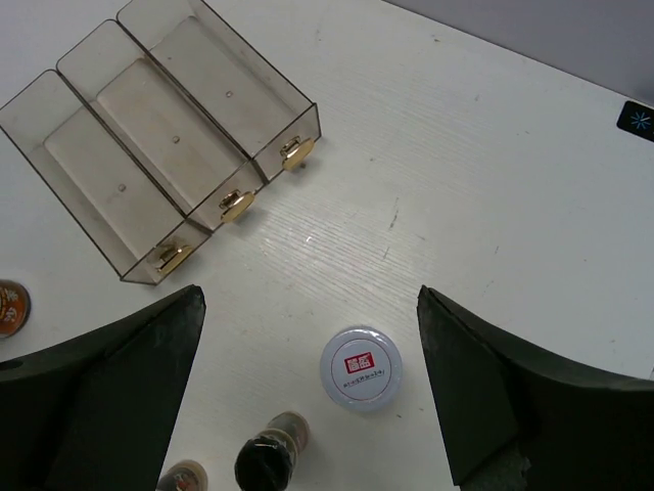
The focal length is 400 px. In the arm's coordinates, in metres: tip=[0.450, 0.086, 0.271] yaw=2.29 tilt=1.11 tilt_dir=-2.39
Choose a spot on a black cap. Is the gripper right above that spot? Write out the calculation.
Black cap: pixel (264, 465)
Where the gripper would land: (337, 325)
Gap right in the picture ≈ -0.046 m
Gap up in the picture ≈ -0.102 m
Picture right, in the arm's axes = (cos(yaw), sin(yaw)) = (cos(2.29), sin(2.29)) = (-0.659, 0.752)
Picture up, in the arm's axes = (-sin(yaw), cos(yaw)) = (-0.752, -0.659)
Move = gap right × picture right + gap up × picture up = -0.046 × (-0.659, 0.752) + (-0.102) × (-0.752, -0.659) = (0.107, 0.033) m
Target = tip + move = (0.450, 0.086) + (0.107, 0.033) = (0.557, 0.119) m
Length of the move = √(0.107² + 0.033²) = 0.112 m
Lined up (within 0.02 m)? 0.112 ≥ 0.02, so no
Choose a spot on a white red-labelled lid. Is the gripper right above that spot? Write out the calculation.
White red-labelled lid: pixel (362, 360)
Where the gripper would land: (337, 325)
Gap right in the picture ≈ 0.022 m
Gap up in the picture ≈ -0.029 m
Picture right, in the arm's axes = (cos(yaw), sin(yaw)) = (cos(2.29), sin(2.29)) = (-0.659, 0.752)
Picture up, in the arm's axes = (-sin(yaw), cos(yaw)) = (-0.752, -0.659)
Move = gap right × picture right + gap up × picture up = 0.022 × (-0.659, 0.752) + (-0.029) × (-0.752, -0.659) = (0.007, 0.036) m
Target = tip + move = (0.450, 0.086) + (0.007, 0.036) = (0.457, 0.122) m
Length of the move = √(0.007² + 0.036²) = 0.037 m
Lined up (within 0.02 m)? 0.037 ≥ 0.02, so no
